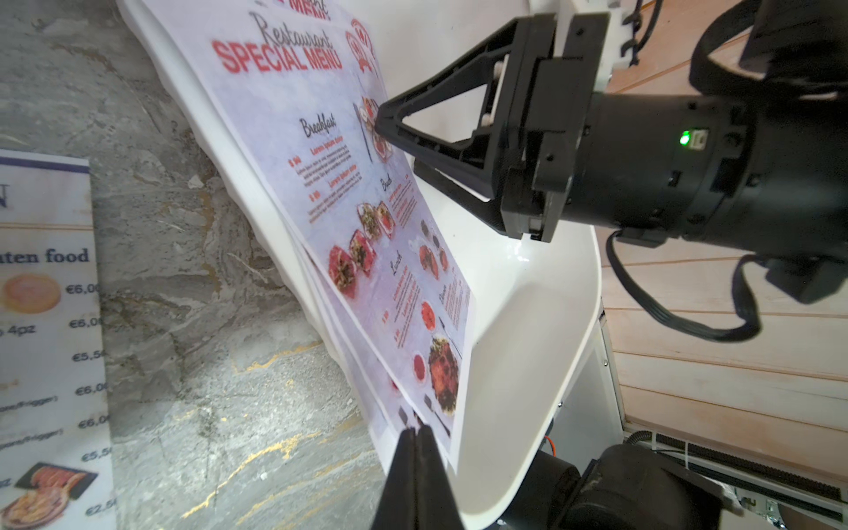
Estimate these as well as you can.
> Should the end effector go left or right so it's aligned with the pale lilac SPECIAL MENU sheet @ x=284, y=63? Answer in a sentence.
The answer is left.
> 10 centimeters forward along the gripper axis — would that still leave it short of the pale lilac SPECIAL MENU sheet @ x=284, y=63? Reply YES or NO.
NO
